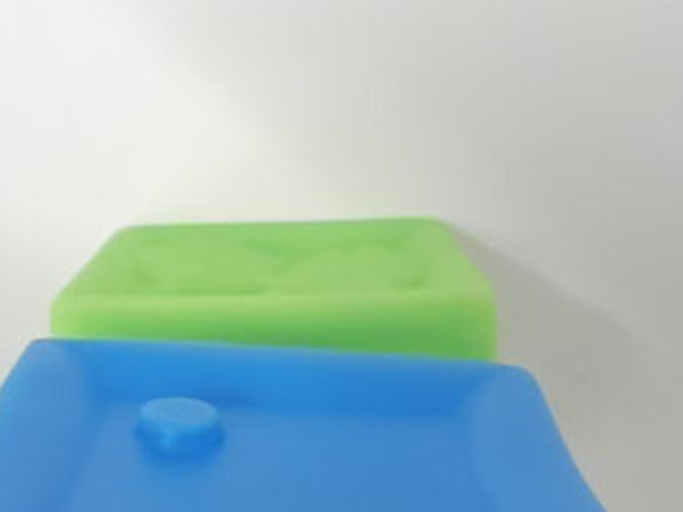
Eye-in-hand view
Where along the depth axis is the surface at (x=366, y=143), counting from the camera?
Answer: 17.0 cm.
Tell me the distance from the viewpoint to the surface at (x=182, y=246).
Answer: 15.0 cm.
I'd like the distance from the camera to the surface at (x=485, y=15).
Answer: 16.7 cm.
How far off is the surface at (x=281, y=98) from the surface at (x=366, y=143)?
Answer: 1.5 cm.
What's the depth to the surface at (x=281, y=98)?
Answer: 16.8 cm.
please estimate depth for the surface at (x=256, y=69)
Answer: 16.7 cm.
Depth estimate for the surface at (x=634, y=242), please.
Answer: 17.5 cm.
